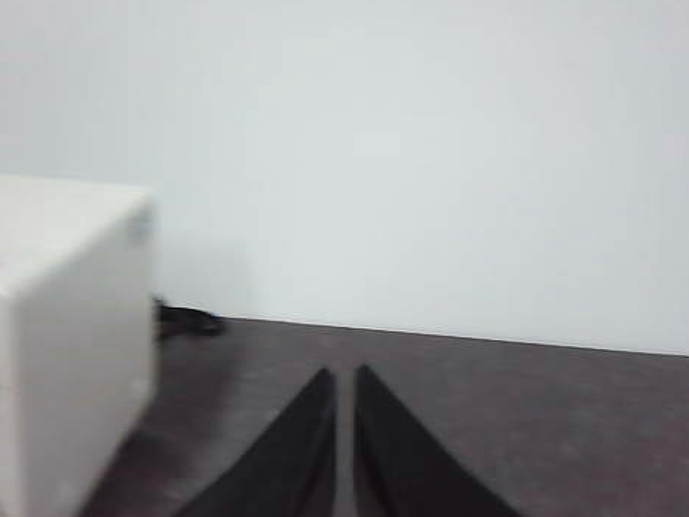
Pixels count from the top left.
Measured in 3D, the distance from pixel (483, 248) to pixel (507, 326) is 3.8 inches.
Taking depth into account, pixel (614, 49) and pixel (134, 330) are 20.8 inches apart.
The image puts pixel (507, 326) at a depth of 30.2 inches.
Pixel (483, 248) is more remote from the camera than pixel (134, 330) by 10.2 inches.
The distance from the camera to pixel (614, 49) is 26.3 inches.
